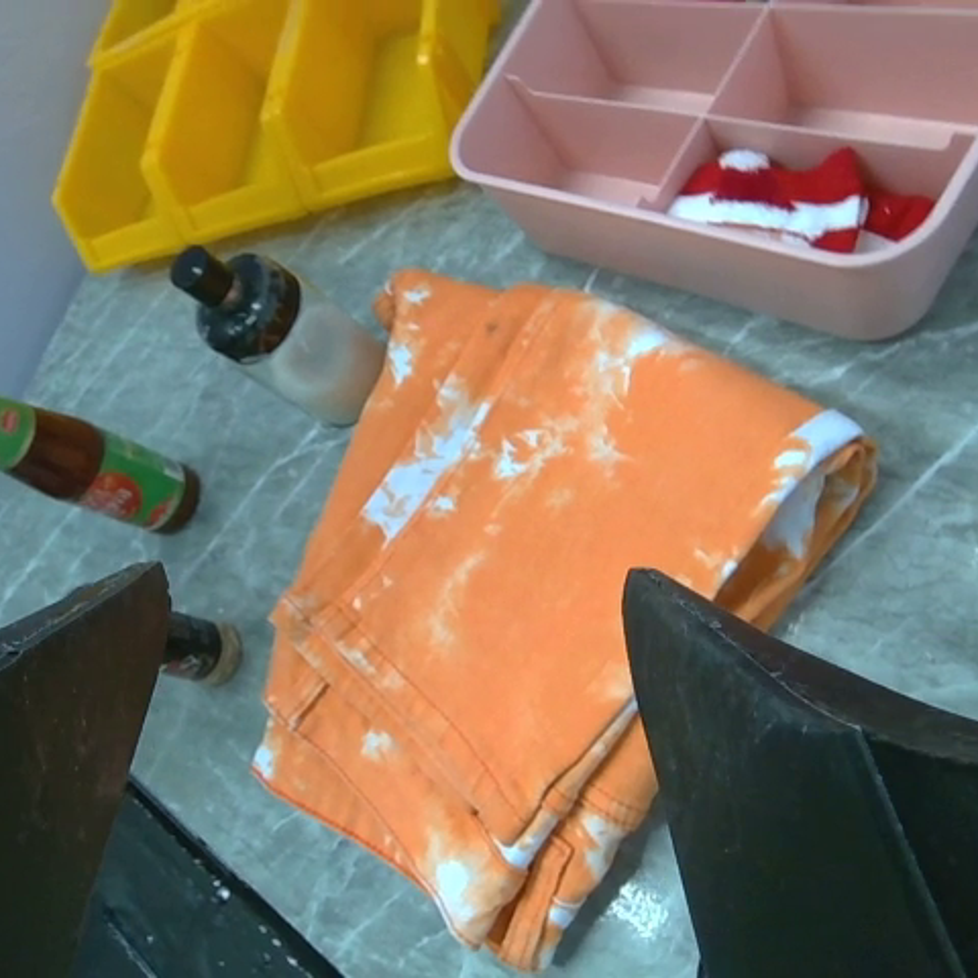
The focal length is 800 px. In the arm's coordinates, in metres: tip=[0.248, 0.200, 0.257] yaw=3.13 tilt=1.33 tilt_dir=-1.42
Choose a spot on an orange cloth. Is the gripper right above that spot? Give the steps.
Orange cloth: pixel (551, 447)
Going straight down, the gripper lands at: (720, 723)
Gap right in the image: about -0.054 m
Gap up in the image: about 0.129 m
Image right, in the arm's axes = (cos(yaw), sin(yaw)) = (cos(3.13), sin(3.13)) = (-1.000, 0.012)
Image up, in the arm's axes = (-sin(yaw), cos(yaw)) = (-0.012, -1.000)
Move = gap right * image right + gap up * image up = -0.054 * (-1.000, 0.012) + 0.129 * (-0.012, -1.000) = (0.052, -0.130) m
Target = tip + move = (0.248, 0.200) + (0.052, -0.130) = (0.300, 0.070) m
Distance to move = sqrt(0.052^2 + (-0.130)^2) = 0.140 m
Lined up (within 0.02 m)? 0.140 >= 0.02, so no
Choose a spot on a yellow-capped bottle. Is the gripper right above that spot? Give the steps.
Yellow-capped bottle: pixel (58, 453)
Going straight down, the gripper lands at: (720, 723)
Gap right in the image: about -0.329 m
Gap up in the image: about 0.161 m
Image right, in the arm's axes = (cos(yaw), sin(yaw)) = (cos(3.13), sin(3.13)) = (-1.000, 0.012)
Image up, in the arm's axes = (-sin(yaw), cos(yaw)) = (-0.012, -1.000)
Move = gap right * image right + gap up * image up = -0.329 * (-1.000, 0.012) + 0.161 * (-0.012, -1.000) = (0.327, -0.165) m
Target = tip + move = (0.248, 0.200) + (0.327, -0.165) = (0.575, 0.035) m
Distance to move = sqrt(0.327^2 + (-0.165)^2) = 0.366 m
Lined up (within 0.02 m)? 0.366 >= 0.02, so no
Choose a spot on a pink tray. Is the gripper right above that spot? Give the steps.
Pink tray: pixel (600, 60)
Going straight down, the gripper lands at: (720, 723)
Gap right in the image: about -0.006 m
Gap up in the image: about 0.363 m
Image right, in the arm's axes = (cos(yaw), sin(yaw)) = (cos(3.13), sin(3.13)) = (-1.000, 0.012)
Image up, in the arm's axes = (-sin(yaw), cos(yaw)) = (-0.012, -1.000)
Move = gap right * image right + gap up * image up = -0.006 * (-1.000, 0.012) + 0.363 * (-0.012, -1.000) = (0.002, -0.363) m
Target = tip + move = (0.248, 0.200) + (0.002, -0.363) = (0.250, -0.163) m
Distance to move = sqrt(0.002^2 + (-0.363)^2) = 0.363 m
Lined up (within 0.02 m)? 0.363 >= 0.02, so no
